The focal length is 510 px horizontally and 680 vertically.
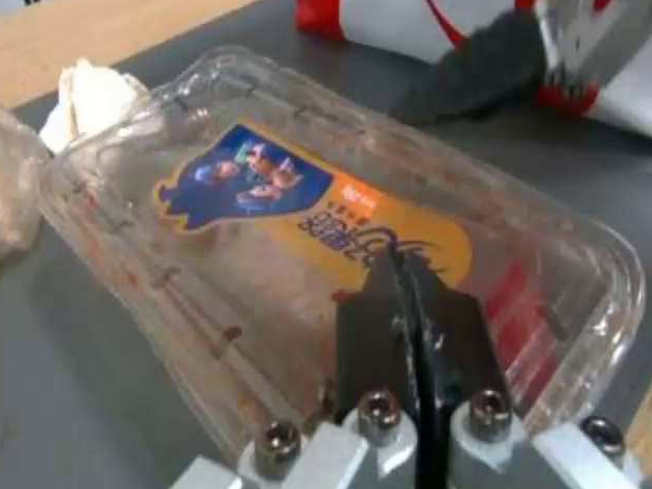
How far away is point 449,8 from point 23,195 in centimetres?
21.6

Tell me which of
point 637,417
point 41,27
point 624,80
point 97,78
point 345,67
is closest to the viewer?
point 637,417

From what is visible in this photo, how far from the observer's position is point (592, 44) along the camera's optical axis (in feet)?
0.515

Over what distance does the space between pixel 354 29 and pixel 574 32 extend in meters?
0.200

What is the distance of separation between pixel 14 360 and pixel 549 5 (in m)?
0.211

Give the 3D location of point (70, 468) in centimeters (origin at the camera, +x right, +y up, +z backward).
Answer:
(-7.7, -5.1, -15.5)

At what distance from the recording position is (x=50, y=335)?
19.7 cm

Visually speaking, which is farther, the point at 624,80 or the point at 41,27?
the point at 41,27

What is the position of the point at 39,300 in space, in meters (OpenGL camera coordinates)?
(-0.116, -0.017, -0.212)

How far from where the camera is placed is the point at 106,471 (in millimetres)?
152

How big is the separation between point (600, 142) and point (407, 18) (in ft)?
0.394

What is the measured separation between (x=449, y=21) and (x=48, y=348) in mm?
221

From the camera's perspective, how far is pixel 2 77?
0.426 m

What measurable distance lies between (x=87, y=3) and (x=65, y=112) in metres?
0.338

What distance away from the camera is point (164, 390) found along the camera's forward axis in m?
0.171

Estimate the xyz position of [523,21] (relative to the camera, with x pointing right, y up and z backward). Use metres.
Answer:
(0.068, 0.058, -0.176)

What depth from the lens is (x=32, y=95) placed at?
390 millimetres

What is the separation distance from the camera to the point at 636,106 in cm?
22.3

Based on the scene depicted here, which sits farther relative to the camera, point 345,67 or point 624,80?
point 345,67

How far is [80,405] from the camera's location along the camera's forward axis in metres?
0.172

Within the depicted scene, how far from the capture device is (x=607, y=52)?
0.519 ft

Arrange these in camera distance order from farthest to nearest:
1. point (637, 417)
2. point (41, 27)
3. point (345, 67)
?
point (41, 27) → point (345, 67) → point (637, 417)
